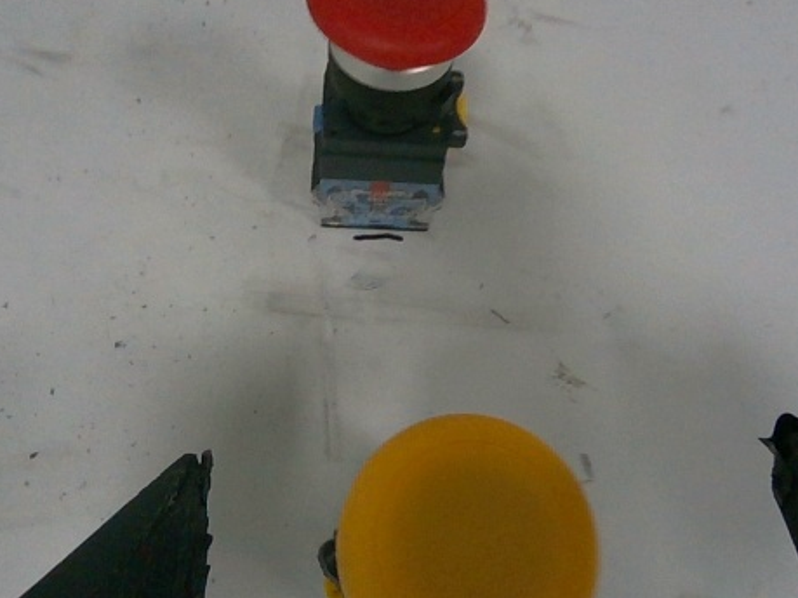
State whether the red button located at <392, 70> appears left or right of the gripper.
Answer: Left!
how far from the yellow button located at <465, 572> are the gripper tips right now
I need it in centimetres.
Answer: Estimated at 1.6 centimetres.
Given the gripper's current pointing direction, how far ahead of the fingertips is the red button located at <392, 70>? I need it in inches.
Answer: 3.0 inches along the approach axis.
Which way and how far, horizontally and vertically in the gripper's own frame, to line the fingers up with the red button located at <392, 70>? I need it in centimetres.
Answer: It's 1.2 centimetres to the left and 3.9 centimetres up in the gripper's frame.
